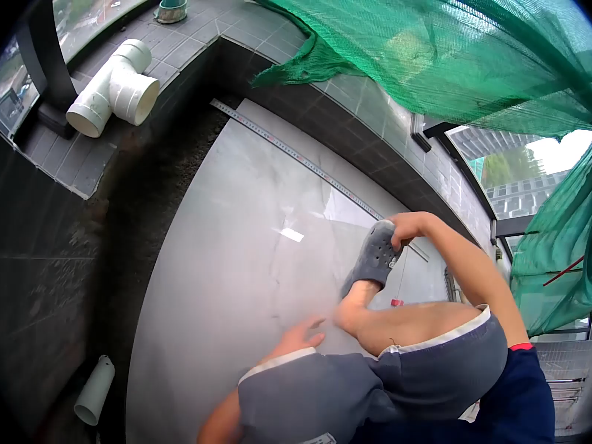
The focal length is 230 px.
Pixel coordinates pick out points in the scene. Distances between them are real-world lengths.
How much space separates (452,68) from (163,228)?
31.84 inches

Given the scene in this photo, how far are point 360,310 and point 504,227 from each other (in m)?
1.491

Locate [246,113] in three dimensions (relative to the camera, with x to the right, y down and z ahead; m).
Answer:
(-0.137, -0.296, 0.565)

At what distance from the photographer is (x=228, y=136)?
0.534m

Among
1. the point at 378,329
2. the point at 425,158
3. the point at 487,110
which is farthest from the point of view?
the point at 425,158

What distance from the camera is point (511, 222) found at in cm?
115.9

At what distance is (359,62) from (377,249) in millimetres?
519

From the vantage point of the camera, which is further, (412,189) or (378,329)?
(412,189)

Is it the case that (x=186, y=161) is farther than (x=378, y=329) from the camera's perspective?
Yes

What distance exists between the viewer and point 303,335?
0.427 m

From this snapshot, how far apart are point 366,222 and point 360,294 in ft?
0.824

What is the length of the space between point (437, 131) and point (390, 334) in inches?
26.03

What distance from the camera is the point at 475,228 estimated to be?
83.2 centimetres

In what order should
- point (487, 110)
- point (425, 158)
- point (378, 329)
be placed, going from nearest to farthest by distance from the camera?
point (378, 329) < point (487, 110) < point (425, 158)

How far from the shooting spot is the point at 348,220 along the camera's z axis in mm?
666

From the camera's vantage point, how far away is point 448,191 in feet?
2.339

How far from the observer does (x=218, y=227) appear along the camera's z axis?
499 mm

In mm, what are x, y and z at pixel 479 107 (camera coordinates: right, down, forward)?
(508, -326, 418)

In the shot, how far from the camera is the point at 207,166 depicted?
19.71 inches

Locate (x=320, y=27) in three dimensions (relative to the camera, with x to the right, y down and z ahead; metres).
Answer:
(0.058, -0.529, 0.446)

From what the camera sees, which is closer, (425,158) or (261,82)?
(261,82)

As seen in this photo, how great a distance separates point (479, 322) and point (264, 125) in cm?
62.9

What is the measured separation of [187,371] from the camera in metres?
0.380
